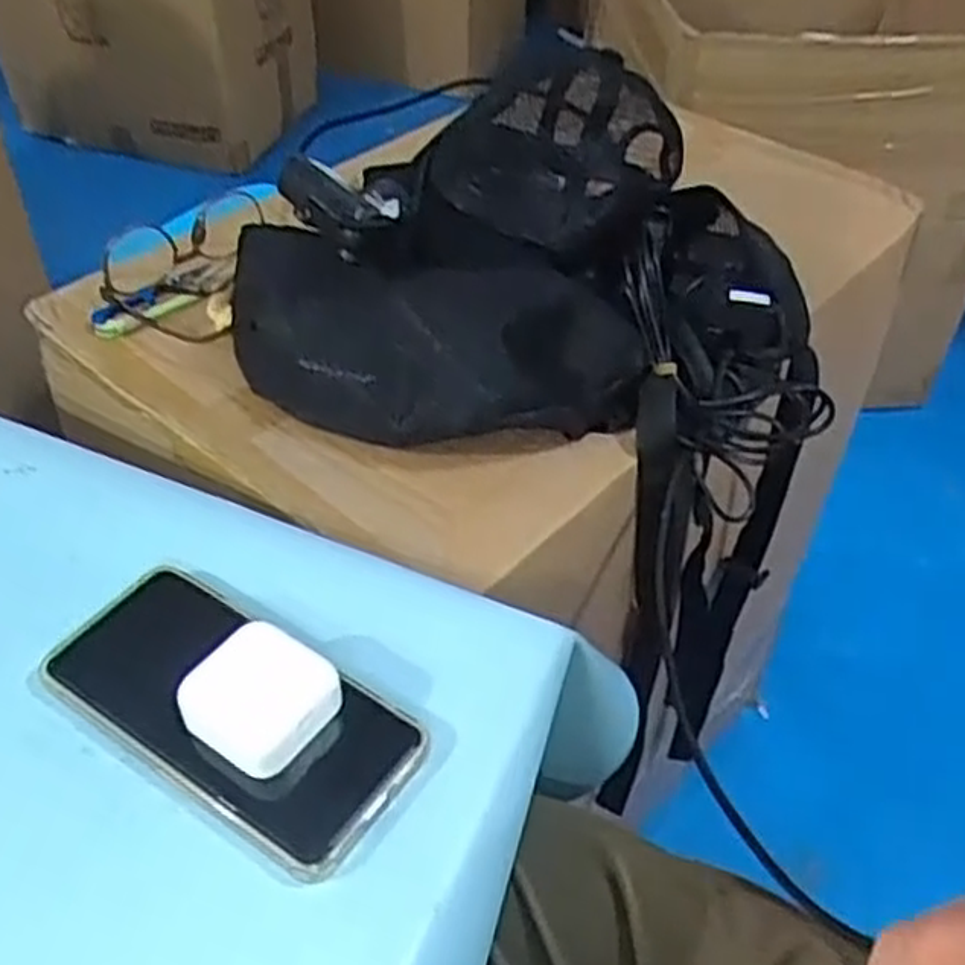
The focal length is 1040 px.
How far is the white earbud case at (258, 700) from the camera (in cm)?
43.6
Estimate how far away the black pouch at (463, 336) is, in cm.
63.0
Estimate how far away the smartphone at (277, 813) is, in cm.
44.6
